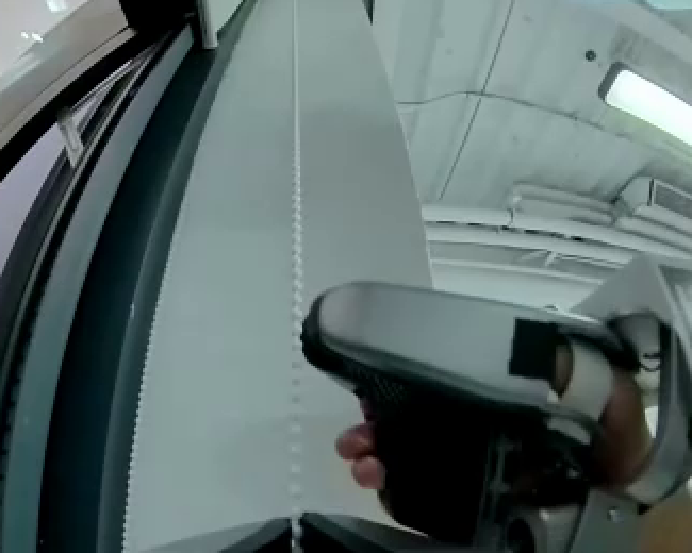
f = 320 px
Depth of the surface at (24, 126) from the viewer?
25.4 centimetres
Tell me the distance between the camera and the surface at (73, 534).
11.0 centimetres
Let me know the depth of the surface at (454, 317).
10.5 centimetres
Estimate the distance from the camera to the surface at (348, 303).
11.1 centimetres
Tell me how far into the scene the surface at (382, 358) sits, measured from the camera.
10.2 centimetres
Please identify which of the surface at (124, 192) and the surface at (416, 128) is nearest the camera.
the surface at (124, 192)
distance from the surface at (124, 192) to the surface at (382, 358)?
28.0 centimetres
